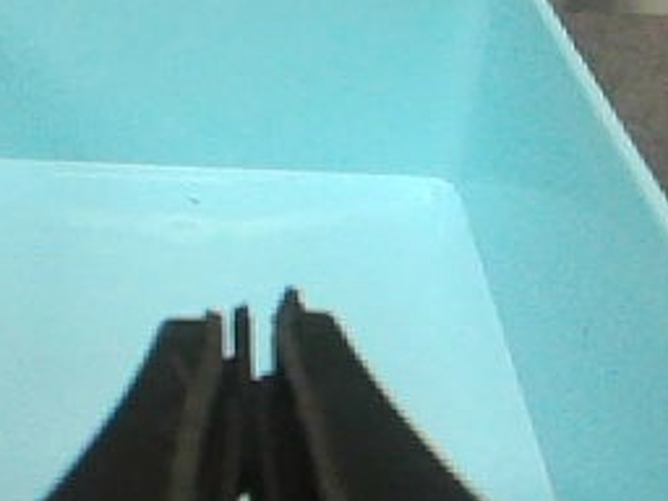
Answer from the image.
(1) What distance separates the surface at x=280, y=337 from the camera? Measure in centimetres.
Solution: ~11.9 cm
(2) Depth order question: does the surface at x=577, y=97 come after the surface at x=6, y=275 going away from the camera? (yes/no)
Solution: no
(3) Where along the depth axis is the surface at x=510, y=319, counting from the camera? Measure in centimetres.
Solution: ~42.8 cm
